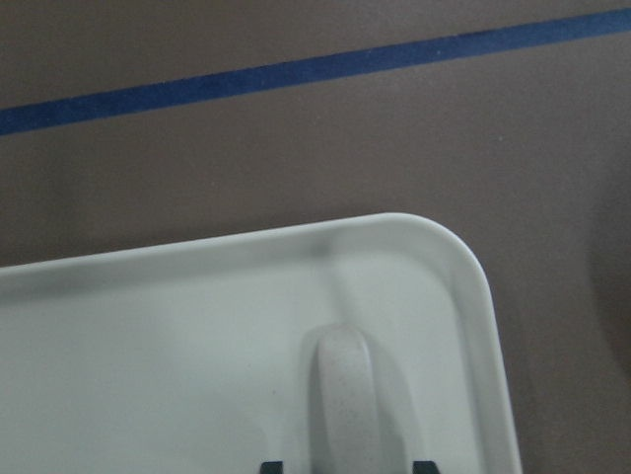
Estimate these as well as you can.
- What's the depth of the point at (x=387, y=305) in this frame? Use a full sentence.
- From the viewpoint of this photo, the point at (x=387, y=305) is 16.7 cm away.
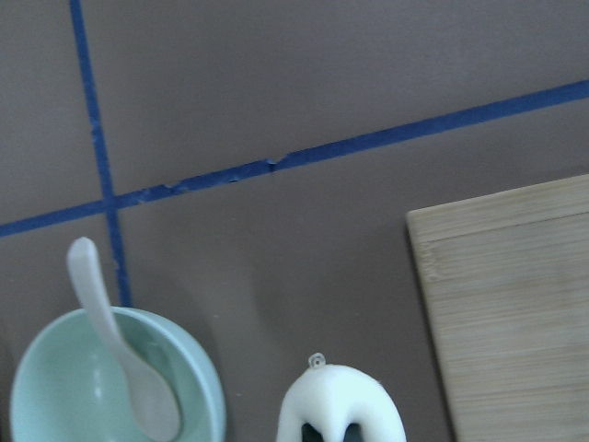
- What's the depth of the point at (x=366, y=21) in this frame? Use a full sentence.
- From the viewpoint of this photo, the point at (x=366, y=21) is 27.5 cm away.
